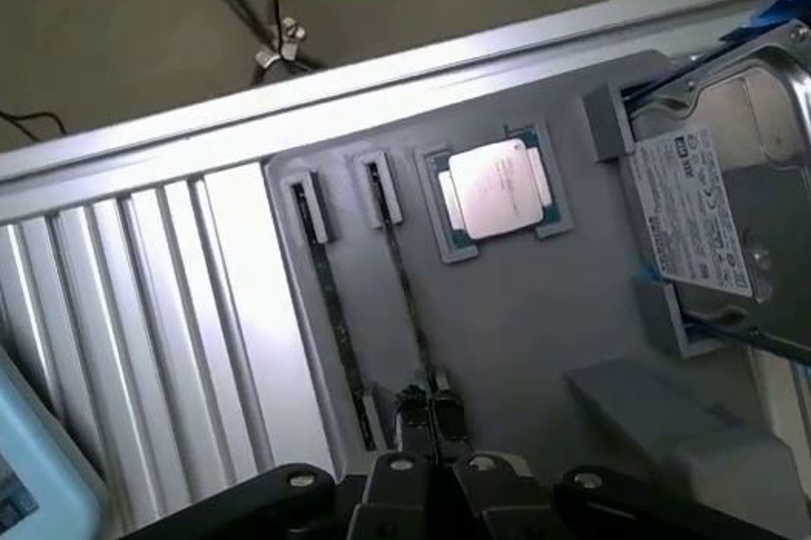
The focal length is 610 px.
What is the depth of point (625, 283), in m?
0.298
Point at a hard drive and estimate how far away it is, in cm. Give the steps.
Pixel: (739, 184)
Endpoints: (708, 62), (782, 353)
Span in pixels = √((782 − 708)² + (353 − 62)²) = 300 px
Physical span ≈ 9.8 cm
Depth = focal length × physical span ÷ span in pixels = 610 × 9.8 ÷ 300 = 19.9 cm
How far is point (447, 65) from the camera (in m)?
0.308
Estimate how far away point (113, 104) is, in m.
1.156
